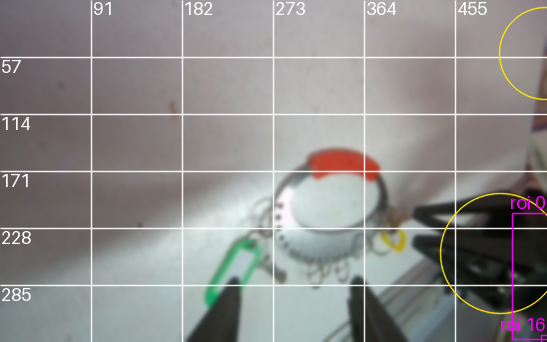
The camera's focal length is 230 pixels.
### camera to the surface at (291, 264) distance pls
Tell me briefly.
18.3 cm.

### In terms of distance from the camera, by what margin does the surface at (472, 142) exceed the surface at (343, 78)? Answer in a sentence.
That's about 12.6 cm.

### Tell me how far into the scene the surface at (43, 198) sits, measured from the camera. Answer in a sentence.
It's roughly 11.0 cm from the lens.

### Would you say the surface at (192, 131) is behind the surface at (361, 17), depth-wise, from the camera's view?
nope

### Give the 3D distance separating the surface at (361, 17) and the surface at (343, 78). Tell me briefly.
Estimated: 4.7 cm.

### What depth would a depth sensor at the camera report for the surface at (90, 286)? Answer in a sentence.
It's roughly 12.4 cm from the lens.

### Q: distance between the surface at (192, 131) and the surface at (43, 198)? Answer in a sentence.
I get 6.8 cm.

